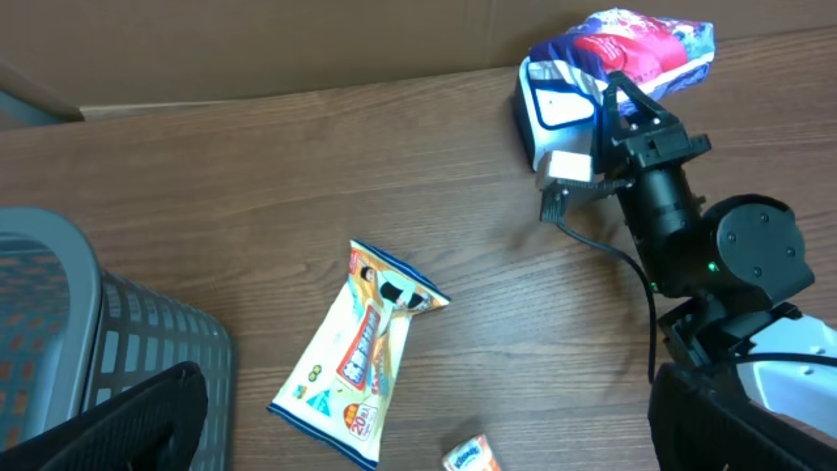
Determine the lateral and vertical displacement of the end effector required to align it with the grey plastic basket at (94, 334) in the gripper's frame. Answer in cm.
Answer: left by 19.2 and down by 8.9
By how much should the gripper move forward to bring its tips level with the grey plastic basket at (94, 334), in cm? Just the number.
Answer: 12.6
